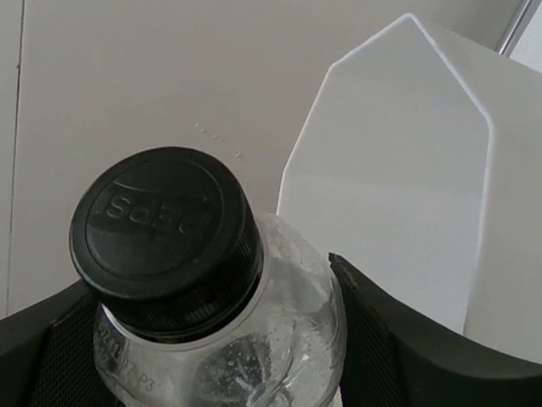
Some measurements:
### Give the depth of pixel <11, 400> relative to the camera. [inches]
Around 2.6 inches.

### In terms of depth, which comes first from the camera: pixel <39, 76> or pixel <361, 54>?
Pixel <361, 54>, I think.

### closer one? pixel <510, 315> / pixel <298, 332>
Pixel <298, 332>, by the look of it.

### depth from camera for pixel <159, 199>
[inches]
Close to 3.5 inches.

